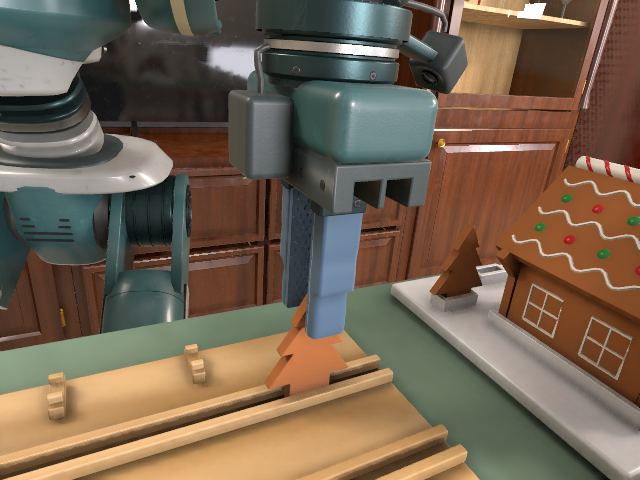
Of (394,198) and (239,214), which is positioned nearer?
(394,198)

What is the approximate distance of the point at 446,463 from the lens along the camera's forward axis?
0.236 meters

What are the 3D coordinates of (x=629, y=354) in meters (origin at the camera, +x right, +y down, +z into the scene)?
(0.193, 0.072, 0.276)

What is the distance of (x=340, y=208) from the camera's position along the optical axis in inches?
6.86

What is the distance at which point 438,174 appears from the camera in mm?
1761

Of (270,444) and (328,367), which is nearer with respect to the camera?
(270,444)

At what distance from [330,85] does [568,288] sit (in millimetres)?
239

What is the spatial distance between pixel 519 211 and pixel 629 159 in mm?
873

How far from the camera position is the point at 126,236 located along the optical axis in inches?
26.52

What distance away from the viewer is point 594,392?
29.4cm

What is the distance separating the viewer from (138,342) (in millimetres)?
337

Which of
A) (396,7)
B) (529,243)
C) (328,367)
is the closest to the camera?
(396,7)

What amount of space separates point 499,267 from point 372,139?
33.4 cm

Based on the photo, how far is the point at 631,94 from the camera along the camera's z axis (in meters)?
2.344

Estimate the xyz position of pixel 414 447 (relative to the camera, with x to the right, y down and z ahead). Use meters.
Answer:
(0.052, 0.115, 0.245)

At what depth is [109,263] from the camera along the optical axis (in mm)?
619

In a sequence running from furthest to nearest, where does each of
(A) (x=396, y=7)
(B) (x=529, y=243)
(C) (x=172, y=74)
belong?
(C) (x=172, y=74), (B) (x=529, y=243), (A) (x=396, y=7)

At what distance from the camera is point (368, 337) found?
0.366m

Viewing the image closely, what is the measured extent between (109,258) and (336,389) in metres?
0.463

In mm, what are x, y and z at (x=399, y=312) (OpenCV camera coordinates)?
(73, 66, 405)

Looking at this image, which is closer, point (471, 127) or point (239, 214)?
point (239, 214)

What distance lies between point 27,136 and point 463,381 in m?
0.604

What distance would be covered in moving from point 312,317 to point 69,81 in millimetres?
436
